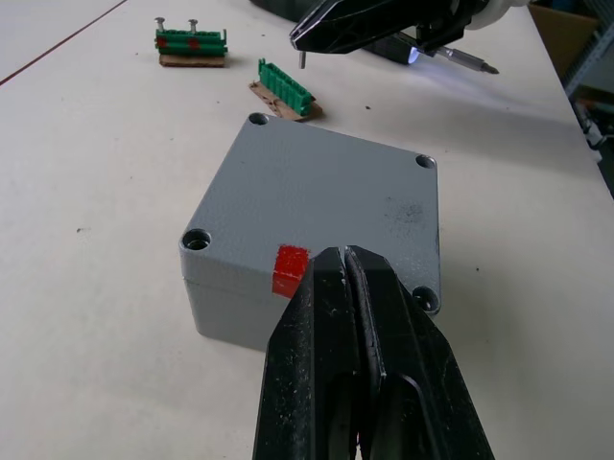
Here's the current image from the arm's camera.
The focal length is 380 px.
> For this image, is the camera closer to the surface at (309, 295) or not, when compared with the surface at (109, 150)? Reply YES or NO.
YES
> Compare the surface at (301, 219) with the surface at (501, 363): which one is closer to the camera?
surface at (301, 219)
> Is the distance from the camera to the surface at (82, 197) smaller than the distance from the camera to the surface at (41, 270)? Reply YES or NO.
NO
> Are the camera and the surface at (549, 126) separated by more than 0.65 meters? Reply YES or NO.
NO
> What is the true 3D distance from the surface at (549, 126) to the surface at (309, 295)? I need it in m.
0.303
